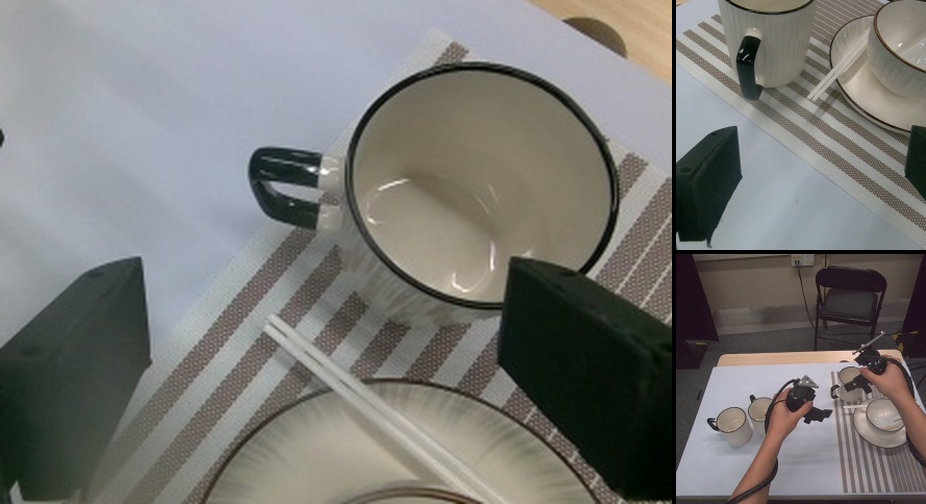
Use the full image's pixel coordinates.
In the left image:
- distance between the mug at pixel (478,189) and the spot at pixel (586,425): 18.9 cm
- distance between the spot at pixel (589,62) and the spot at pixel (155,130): 25.2 cm
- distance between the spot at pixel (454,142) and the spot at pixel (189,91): 15.6 cm
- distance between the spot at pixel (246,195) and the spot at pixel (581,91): 19.7 cm
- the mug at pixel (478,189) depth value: 25.3 cm
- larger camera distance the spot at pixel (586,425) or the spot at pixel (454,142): the spot at pixel (454,142)
